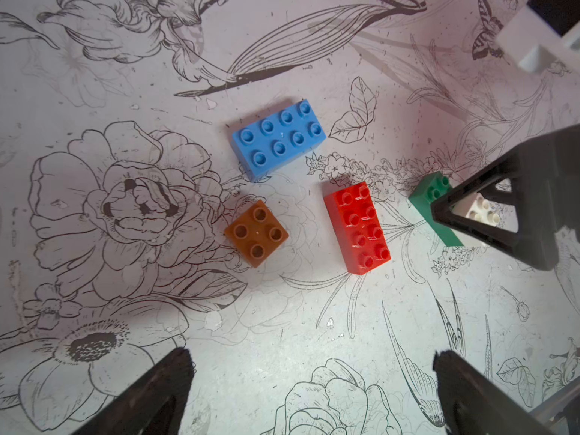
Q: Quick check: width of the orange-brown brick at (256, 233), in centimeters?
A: roughly 3cm
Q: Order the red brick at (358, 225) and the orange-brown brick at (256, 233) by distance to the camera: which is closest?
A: the orange-brown brick
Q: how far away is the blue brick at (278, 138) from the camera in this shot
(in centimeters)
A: roughly 18cm
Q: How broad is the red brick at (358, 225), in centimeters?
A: roughly 4cm
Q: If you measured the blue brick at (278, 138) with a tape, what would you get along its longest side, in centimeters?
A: roughly 7cm
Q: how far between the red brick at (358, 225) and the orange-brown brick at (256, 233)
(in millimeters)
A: roughly 79mm
